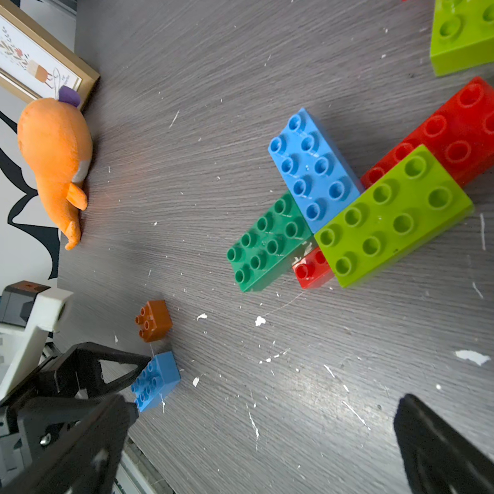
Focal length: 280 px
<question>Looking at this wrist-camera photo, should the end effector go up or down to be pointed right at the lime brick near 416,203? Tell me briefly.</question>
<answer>Up, in the image.</answer>
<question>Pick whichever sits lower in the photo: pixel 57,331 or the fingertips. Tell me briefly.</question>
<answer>In the photo, the fingertips appear lower than pixel 57,331.</answer>
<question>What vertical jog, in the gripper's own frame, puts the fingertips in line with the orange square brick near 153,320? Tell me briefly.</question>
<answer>It's 11cm down.</answer>
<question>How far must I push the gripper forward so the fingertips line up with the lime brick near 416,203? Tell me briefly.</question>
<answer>It's 5cm.</answer>
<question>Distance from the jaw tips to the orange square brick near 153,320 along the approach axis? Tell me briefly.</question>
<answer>Roughly 17cm.</answer>
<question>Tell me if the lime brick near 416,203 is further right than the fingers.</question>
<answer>yes</answer>
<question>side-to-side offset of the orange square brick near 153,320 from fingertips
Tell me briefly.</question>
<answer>It's 13cm left.</answer>
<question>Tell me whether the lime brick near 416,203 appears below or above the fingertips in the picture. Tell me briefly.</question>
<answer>In the picture, the lime brick near 416,203 is above the fingertips.</answer>
